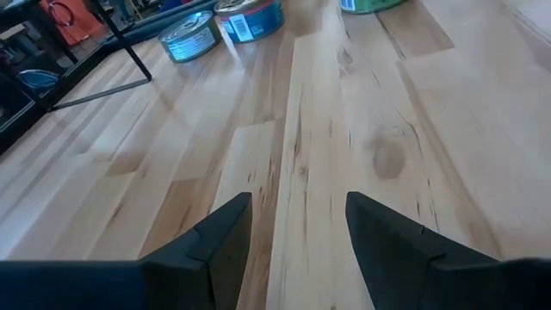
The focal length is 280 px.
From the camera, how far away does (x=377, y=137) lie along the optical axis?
17.3 cm

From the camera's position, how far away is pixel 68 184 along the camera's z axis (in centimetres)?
26.0

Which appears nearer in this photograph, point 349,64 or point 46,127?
point 349,64

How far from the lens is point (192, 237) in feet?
0.22

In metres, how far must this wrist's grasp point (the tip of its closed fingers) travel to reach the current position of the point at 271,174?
0.07

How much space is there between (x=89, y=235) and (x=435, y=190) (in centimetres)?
22.6

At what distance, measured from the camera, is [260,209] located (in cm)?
16.4

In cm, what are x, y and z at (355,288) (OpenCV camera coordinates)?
(3.3, 5.6, 11.8)

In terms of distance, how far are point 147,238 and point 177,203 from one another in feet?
0.09

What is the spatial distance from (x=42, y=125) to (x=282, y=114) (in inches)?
15.31

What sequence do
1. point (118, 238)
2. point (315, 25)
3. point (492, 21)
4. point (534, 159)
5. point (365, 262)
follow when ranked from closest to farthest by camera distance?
point (365, 262) < point (534, 159) < point (118, 238) < point (492, 21) < point (315, 25)

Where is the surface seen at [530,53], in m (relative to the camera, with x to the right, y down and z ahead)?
(0.163, -0.066, 0.177)

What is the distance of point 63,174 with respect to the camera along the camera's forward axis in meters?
0.28

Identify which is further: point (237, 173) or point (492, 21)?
point (492, 21)

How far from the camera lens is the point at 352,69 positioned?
0.23 meters

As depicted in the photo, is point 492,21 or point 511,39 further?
point 492,21

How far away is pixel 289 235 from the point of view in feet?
0.48

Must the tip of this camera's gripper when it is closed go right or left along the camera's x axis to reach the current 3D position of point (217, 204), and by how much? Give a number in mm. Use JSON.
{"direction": "left", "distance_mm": 48}

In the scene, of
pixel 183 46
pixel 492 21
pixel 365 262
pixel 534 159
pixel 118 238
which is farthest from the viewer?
pixel 183 46

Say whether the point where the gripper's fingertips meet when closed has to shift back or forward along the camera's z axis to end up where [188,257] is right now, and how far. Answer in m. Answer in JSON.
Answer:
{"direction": "back", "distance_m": 0.051}

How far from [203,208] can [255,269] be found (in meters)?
0.06

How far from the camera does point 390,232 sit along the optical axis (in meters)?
0.07

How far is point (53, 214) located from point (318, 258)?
9.09 inches

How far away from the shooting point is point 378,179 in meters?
0.15

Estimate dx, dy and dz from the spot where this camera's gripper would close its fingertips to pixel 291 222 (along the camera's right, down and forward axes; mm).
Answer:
(-3, 16, 41)

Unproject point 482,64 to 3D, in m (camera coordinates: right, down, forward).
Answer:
(0.138, -0.063, 0.186)

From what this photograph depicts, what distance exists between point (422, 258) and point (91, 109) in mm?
434
